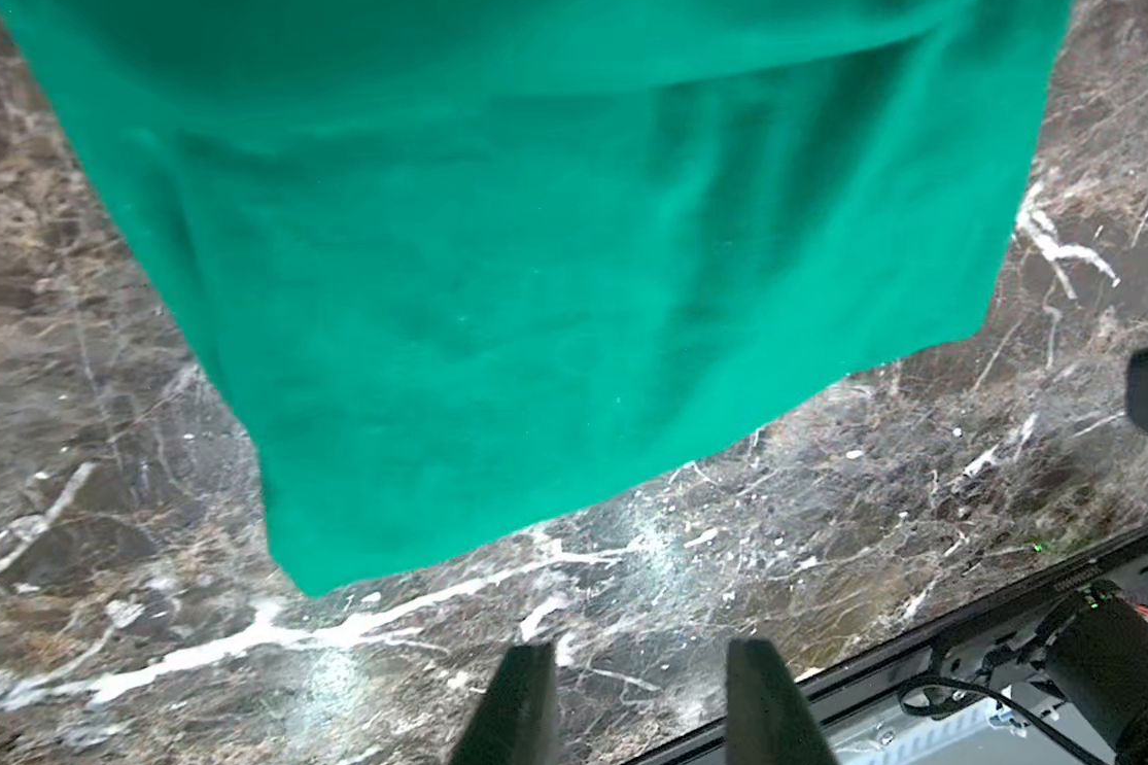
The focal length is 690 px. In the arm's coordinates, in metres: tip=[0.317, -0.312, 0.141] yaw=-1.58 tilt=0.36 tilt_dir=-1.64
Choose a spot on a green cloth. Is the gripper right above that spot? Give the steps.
Green cloth: pixel (567, 146)
Going straight down, the gripper lands at: (505, 319)
Offset right in the image ≈ 0.020 m
Offset up in the image ≈ 0.038 m
Image right, in the arm's axes = (cos(yaw), sin(yaw)) = (cos(-1.58), sin(-1.58)) = (-0.009, -1.000)
Image up, in the arm's axes = (-sin(yaw), cos(yaw)) = (1.000, -0.009)
Move = offset right × image right + offset up × image up = 0.020 × (-0.009, -1.000) + 0.038 × (1.000, -0.009) = (0.038, -0.020) m
Target = tip + move = (0.317, -0.312) + (0.038, -0.020) = (0.355, -0.332) m
Distance to move = √(0.038² + (-0.020)²) = 0.043 m
Lined up (within 0.02 m)? 0.043 ≥ 0.02, so no
